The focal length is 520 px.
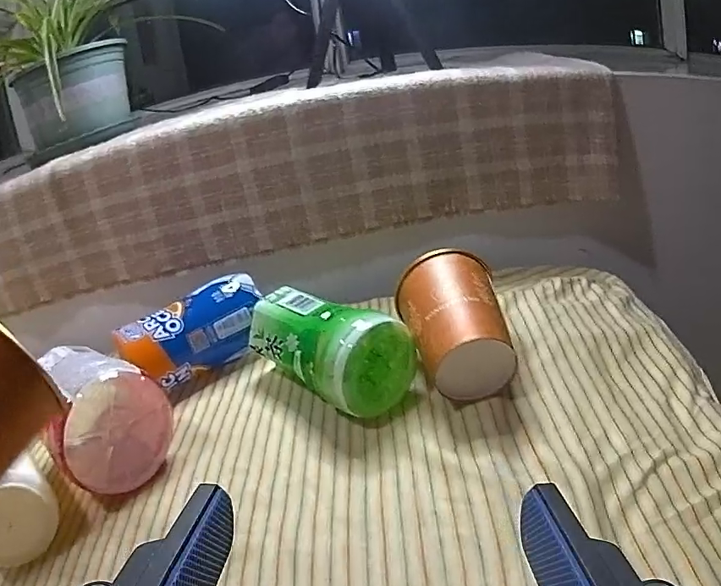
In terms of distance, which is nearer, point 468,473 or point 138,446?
point 468,473

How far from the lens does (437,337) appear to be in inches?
11.87

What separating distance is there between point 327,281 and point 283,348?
145mm

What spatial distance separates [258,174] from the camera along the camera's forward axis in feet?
1.424

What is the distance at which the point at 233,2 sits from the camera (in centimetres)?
104.7

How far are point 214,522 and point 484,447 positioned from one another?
20.4cm

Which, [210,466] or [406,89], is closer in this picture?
[210,466]

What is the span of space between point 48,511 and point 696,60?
156.3 cm

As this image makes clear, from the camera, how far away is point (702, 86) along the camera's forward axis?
1.350ft

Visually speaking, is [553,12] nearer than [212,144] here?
No

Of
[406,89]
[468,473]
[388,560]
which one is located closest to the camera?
[388,560]

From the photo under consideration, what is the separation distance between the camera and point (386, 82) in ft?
1.377

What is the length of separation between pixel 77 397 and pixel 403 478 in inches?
7.46

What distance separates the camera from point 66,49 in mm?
468

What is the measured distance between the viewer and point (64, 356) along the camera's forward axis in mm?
307

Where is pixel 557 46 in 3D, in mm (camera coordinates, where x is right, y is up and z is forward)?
(475, 626, 1126)

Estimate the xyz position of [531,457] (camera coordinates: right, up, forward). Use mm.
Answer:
(95, -89, 266)

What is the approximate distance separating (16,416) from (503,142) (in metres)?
0.411

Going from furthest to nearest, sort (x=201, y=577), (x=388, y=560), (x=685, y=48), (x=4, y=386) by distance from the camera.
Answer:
(x=685, y=48), (x=388, y=560), (x=4, y=386), (x=201, y=577)

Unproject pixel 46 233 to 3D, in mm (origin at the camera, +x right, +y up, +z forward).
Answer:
(-302, 66, 437)

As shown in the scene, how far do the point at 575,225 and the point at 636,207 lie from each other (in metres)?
0.074

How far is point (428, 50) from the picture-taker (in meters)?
0.453

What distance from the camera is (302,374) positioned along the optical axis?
0.332m
